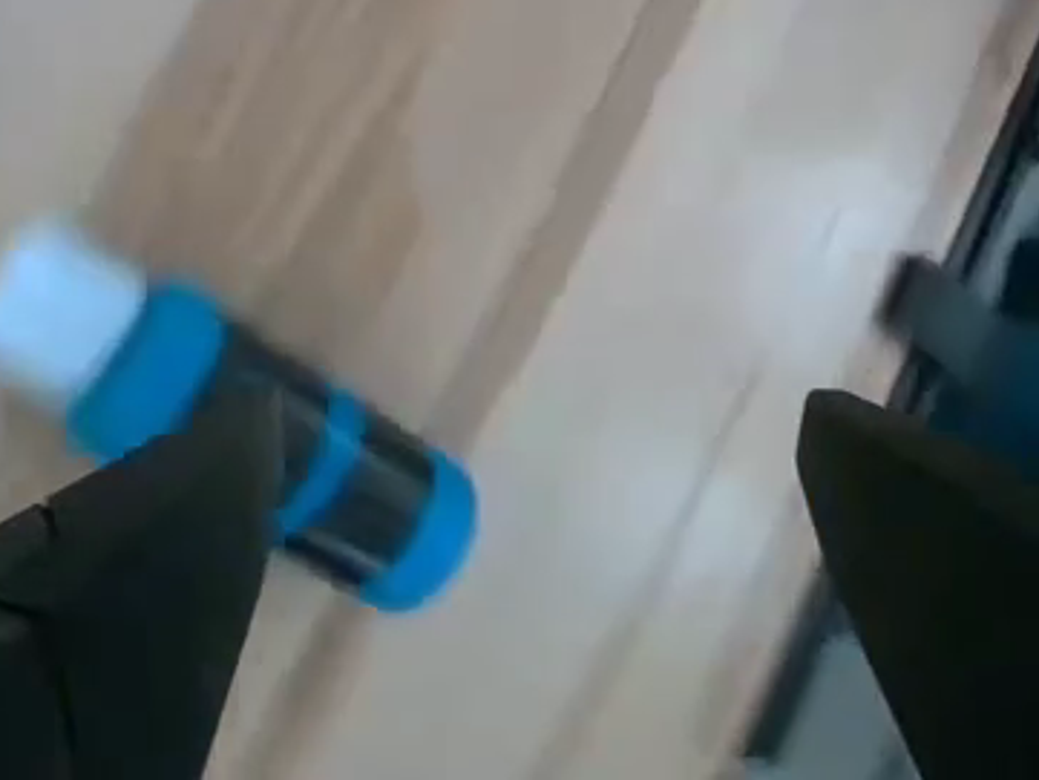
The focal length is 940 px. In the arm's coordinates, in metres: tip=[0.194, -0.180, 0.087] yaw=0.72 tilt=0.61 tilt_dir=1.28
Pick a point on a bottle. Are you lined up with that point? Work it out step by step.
Bottle: pixel (148, 369)
Going straight down, the gripper lands at: (286, 347)
Gap right in the picture ~ -0.034 m
Gap up in the picture ~ 0.002 m
Picture right, in the arm's axes = (cos(yaw), sin(yaw)) = (cos(0.72), sin(0.72)) = (0.752, 0.659)
Picture up, in the arm's axes = (-sin(yaw), cos(yaw)) = (-0.659, 0.752)
Move = gap right * picture right + gap up * picture up = -0.034 * (0.752, 0.659) + 0.002 * (-0.659, 0.752) = (-0.027, -0.021) m
Target = tip + move = (0.194, -0.180) + (-0.027, -0.021) = (0.167, -0.201) m
Distance to move = sqrt((-0.027)**2 + (-0.021)**2) = 0.034 m
Lined up (within 0.02 m)? 0.034 >= 0.02, so no
